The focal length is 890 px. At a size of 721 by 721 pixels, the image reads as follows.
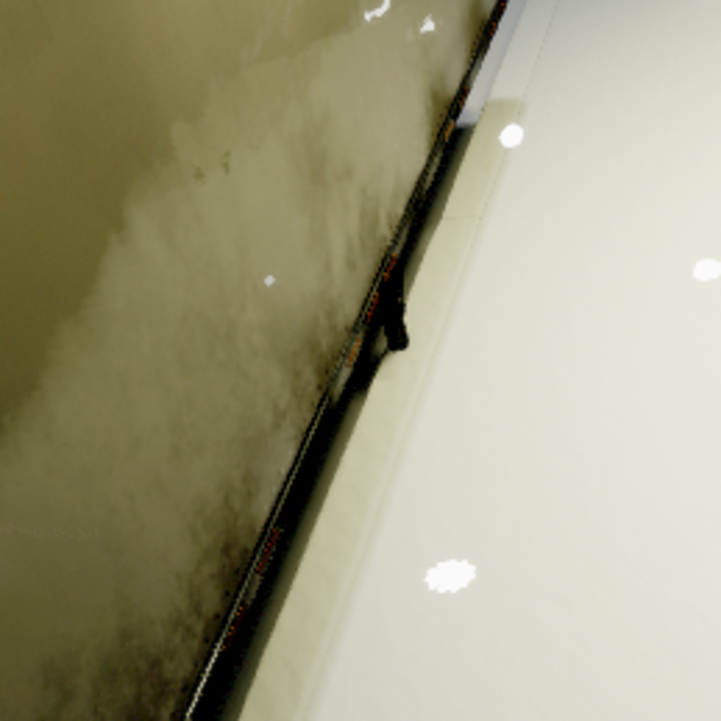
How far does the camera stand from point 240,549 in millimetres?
3801

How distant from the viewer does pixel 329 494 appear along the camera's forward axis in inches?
218

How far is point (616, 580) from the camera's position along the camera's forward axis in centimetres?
461

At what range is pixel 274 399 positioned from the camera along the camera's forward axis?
163 inches

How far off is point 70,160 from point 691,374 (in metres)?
4.09

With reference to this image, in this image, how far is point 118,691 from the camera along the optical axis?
9.59 feet

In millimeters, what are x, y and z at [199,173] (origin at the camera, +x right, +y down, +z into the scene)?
(-639, -695, 3580)

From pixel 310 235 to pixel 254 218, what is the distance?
585 millimetres

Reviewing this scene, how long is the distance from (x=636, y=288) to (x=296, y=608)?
3.25 metres

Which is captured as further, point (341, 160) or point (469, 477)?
point (469, 477)

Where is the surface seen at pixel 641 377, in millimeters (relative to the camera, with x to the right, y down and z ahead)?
(1676, 151, 5761)

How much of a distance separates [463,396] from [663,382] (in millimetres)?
1187

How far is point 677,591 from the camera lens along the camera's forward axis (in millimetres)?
4488

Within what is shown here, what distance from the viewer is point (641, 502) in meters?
4.99

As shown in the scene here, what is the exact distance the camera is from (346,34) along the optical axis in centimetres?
502

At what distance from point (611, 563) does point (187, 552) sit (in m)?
2.38

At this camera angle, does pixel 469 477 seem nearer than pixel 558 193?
Yes

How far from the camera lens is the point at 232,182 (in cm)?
383

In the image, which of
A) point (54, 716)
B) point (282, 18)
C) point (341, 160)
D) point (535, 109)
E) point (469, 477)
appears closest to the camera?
point (54, 716)

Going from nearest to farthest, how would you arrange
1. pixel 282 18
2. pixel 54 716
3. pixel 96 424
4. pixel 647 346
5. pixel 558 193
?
pixel 54 716, pixel 96 424, pixel 282 18, pixel 647 346, pixel 558 193

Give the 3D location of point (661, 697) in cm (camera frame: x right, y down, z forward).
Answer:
(136, 155, 405)

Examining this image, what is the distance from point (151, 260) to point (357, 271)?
2.03 meters

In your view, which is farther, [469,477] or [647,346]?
[647,346]
